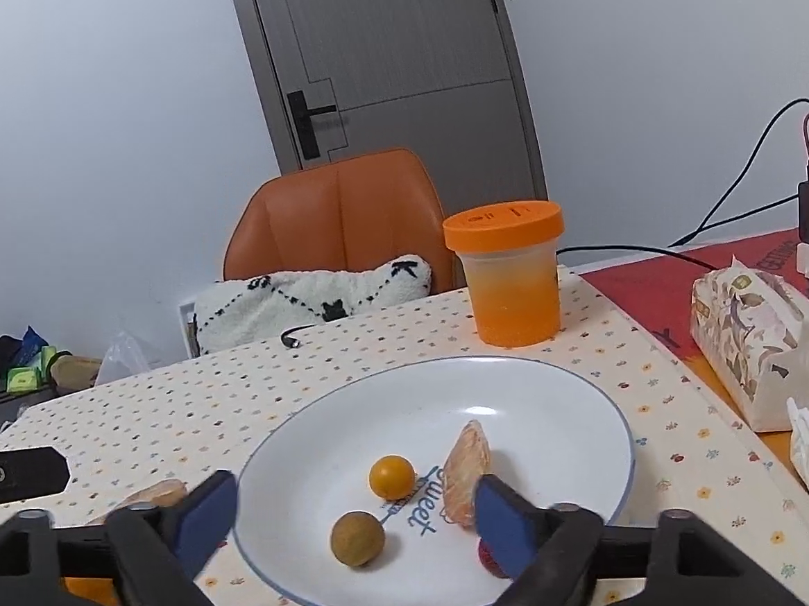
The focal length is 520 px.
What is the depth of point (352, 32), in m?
1.442
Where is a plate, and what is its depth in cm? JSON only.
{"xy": [560, 442], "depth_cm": 26.3}
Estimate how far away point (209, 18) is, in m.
1.398
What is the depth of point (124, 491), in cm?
35.8
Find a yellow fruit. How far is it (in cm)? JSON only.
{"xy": [390, 475], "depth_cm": 26.6}
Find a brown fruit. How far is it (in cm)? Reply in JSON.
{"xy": [356, 535], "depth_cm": 22.9}
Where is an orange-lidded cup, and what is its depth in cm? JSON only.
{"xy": [502, 244], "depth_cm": 36.8}
